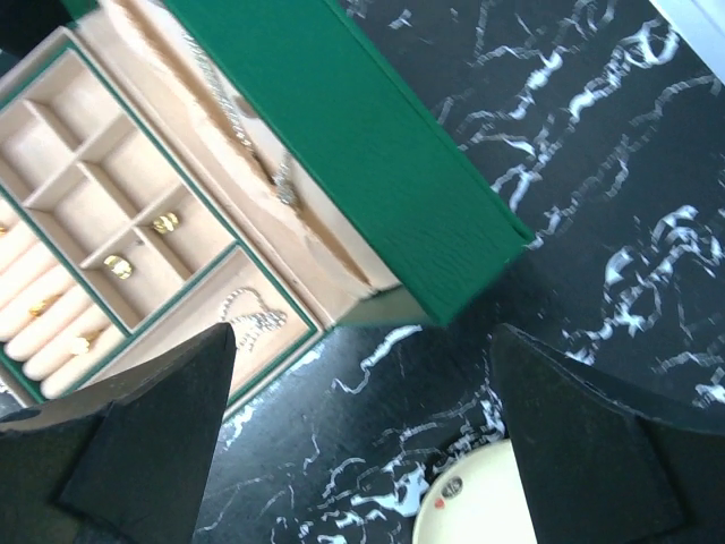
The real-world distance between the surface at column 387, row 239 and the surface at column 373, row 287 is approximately eleven centimetres.
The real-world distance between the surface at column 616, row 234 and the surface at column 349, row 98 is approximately twenty-eight centimetres.
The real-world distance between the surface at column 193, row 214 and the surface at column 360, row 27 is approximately seventeen centimetres.
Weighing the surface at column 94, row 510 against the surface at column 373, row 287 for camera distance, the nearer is the surface at column 94, row 510.
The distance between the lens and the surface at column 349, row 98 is nine centimetres.
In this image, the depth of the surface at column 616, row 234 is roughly thirty-one centimetres.
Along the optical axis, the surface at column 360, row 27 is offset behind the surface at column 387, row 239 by twenty-one centimetres.
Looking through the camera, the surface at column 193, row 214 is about twenty-seven centimetres away.
